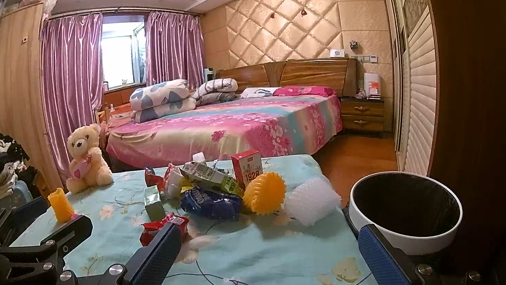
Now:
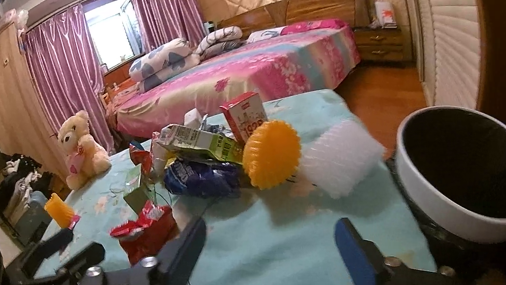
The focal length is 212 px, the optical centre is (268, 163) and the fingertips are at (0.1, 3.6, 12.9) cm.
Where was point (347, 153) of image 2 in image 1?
[315, 199]
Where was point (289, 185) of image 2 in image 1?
[274, 217]
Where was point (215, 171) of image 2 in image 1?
[226, 199]
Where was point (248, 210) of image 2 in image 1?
[245, 228]
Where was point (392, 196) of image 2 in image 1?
[343, 228]
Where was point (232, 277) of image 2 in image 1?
[233, 266]
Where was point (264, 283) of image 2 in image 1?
[256, 270]
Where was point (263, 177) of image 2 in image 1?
[260, 206]
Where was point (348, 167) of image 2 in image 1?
[315, 208]
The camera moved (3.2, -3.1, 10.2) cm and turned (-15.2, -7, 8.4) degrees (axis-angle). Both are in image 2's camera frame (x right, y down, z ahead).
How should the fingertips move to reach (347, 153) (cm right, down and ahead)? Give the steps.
Same point in image 1: (315, 199)
Lens distortion: too large to triangulate
Estimated depth ≈ 16.9 cm
Right of the camera ≈ 6.6 cm
Down from the camera ≈ -0.8 cm
From the fingertips = (right, down, depth) − fingertips = (6.6, -0.8, 16.9) − (0.1, 3.6, 12.9) = (6.5, -4.4, 4.0) cm
If I closed now, would that point be between the fingertips? no
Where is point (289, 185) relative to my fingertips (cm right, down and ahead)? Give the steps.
Same point in image 1: (274, 217)
Lens distortion: small
Without the rotation = (274, 217) rotated by (15.2, 7, -8.4) degrees = (303, 157)
Shift in y = 157 − 185 = -28 px
Pixels from centre = 157 − 163 = -6 px
Depth = (focal length × move down − pixels from centre × move ahead) / shift = (212 × (-3.1) − (-6) × 10.2) / (-28) = (-657.2 − (-61.2)) / (-28) = -596 / (-28) = 21.3 cm
Right of the camera = (x − centre x) × depth / focal length = (289 − 268) × 21.3 / 212 = 2.1 cm
Down from the camera = (y − centre y) × depth / focal length = (185 − 163) × 21.3 / 212 = 2.2 cm
From the fingertips = (right, down, depth) − fingertips = (2.1, 2.2, 21.3) − (0.1, 3.6, 12.9) = (2.0, -1.4, 8.4) cm
If I closed now, would that point be between the fingertips? no
